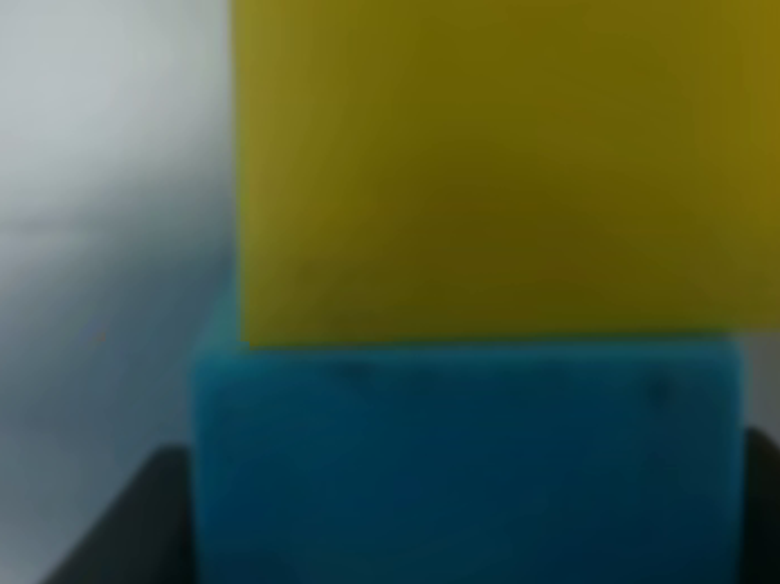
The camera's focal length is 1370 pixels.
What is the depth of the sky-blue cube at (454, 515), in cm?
9.8
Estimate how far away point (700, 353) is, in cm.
9.7
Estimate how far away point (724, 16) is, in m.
0.097
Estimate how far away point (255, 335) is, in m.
0.096
